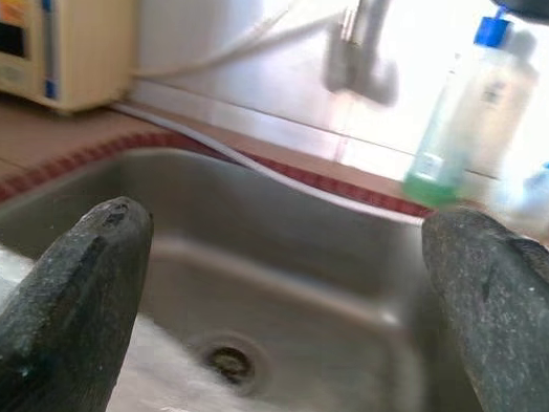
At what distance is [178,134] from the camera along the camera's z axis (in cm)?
52.0

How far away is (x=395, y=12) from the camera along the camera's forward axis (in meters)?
0.479

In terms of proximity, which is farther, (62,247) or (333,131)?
(333,131)

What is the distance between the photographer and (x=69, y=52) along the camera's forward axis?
426 mm

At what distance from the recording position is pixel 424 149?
0.472 m

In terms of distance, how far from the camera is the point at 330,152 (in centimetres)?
55.4

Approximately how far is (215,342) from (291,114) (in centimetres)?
29.8

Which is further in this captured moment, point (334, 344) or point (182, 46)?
point (182, 46)

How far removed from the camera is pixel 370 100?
0.520m

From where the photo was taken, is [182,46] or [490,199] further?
[182,46]

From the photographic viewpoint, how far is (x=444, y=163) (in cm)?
46.3

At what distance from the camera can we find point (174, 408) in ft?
0.486

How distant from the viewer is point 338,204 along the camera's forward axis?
471 mm

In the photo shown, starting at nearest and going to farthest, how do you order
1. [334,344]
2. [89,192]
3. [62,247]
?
[62,247] → [89,192] → [334,344]

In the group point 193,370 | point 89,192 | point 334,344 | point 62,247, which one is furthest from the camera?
point 334,344

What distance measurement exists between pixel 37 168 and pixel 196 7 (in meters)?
0.298

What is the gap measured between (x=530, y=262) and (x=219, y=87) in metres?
0.528

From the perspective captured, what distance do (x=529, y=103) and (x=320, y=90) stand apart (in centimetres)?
23.6

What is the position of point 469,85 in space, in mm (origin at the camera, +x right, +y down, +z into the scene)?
(197, -122, 431)

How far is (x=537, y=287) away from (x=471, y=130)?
0.423 meters

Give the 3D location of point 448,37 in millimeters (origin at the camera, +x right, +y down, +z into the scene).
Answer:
(195, -189, 475)

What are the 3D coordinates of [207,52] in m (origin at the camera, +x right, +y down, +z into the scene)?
(-0.088, -0.202, 0.545)

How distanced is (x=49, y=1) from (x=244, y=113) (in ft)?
0.841
